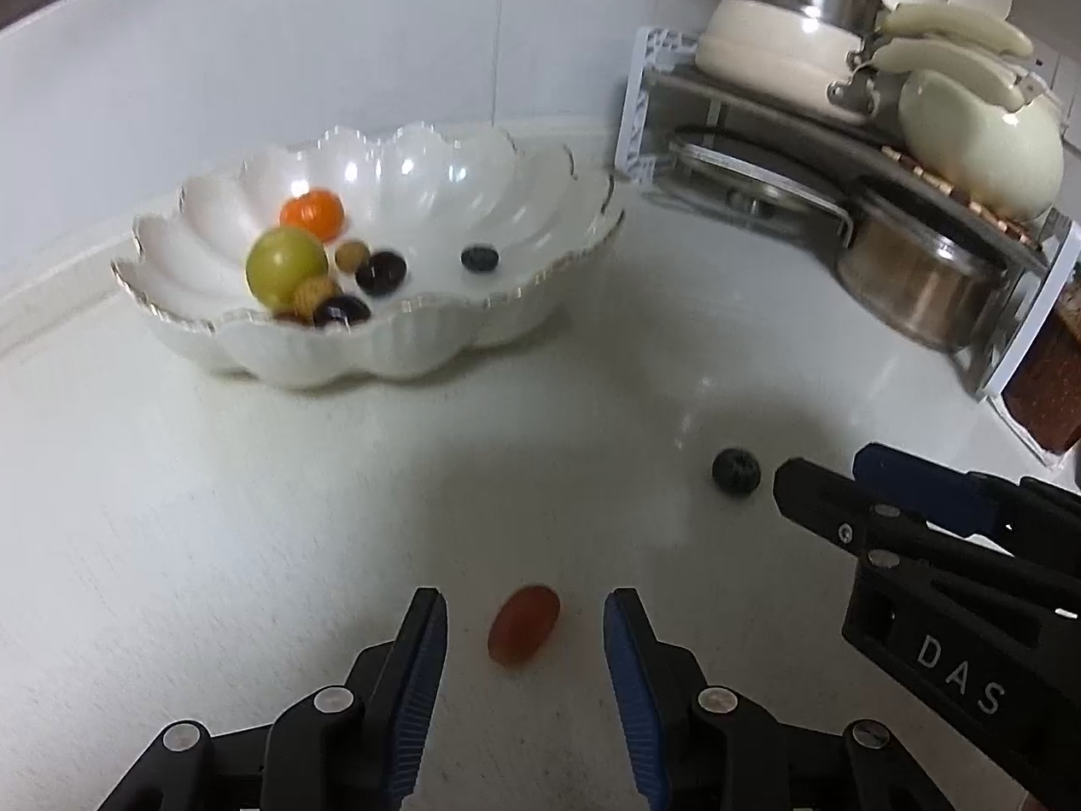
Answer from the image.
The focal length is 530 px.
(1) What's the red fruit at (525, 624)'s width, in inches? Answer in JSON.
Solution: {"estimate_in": 0.7}
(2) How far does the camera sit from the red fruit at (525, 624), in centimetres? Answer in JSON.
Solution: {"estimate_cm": 16.2}
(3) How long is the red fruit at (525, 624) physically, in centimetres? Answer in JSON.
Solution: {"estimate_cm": 3.0}
